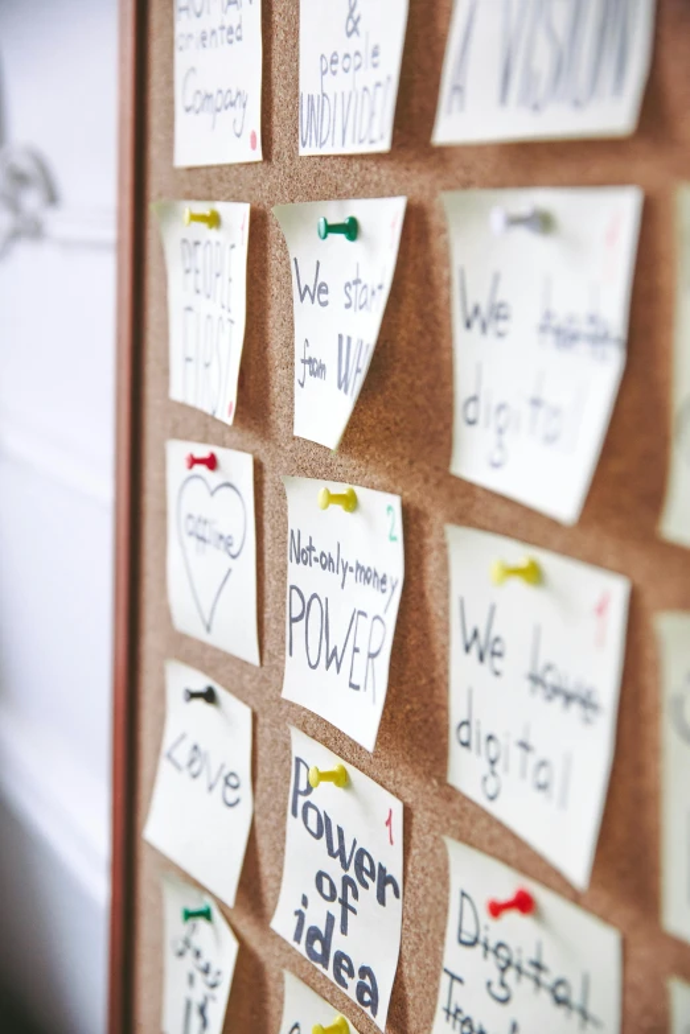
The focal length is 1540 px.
Operator: Estimate how far from the lens the white sticky note at (536,693) is. A rough figure will do. Reply in plain English.
Robot: 36 centimeters, roughly.
Operator: Depth of the spot at (600,66) from the viewer? A rough figure will do. Reply in plain English.
Robot: I'd estimate 33 centimeters.
Operator: From the camera, how far is the spot at (454,481)? A rough figure will do. Reply in plain English.
Robot: Approximately 38 centimeters.
Operator: i need the depth for the spot at (234,506)
A rough figure will do. Reply in plain English.
Robot: It's roughly 45 centimeters from the lens.
Operator: Judging from the image, how far is the white sticky note at (536,693) from the spot at (265,435)? A rough figure will do. Reply in plain English.
Robot: Around 12 centimeters.
